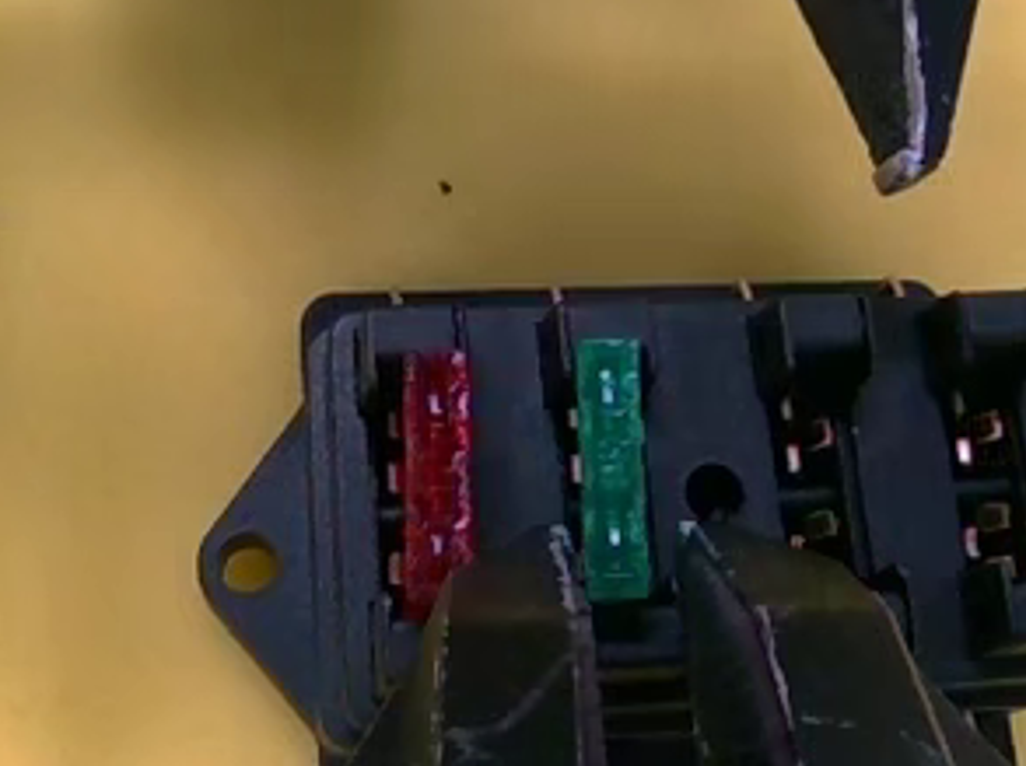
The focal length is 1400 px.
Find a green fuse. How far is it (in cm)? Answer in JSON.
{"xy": [614, 438], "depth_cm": 11.8}
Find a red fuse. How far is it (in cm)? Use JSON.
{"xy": [432, 396], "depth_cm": 11.6}
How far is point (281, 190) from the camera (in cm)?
14.0
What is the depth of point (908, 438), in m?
0.123
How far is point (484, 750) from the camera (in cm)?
6.8
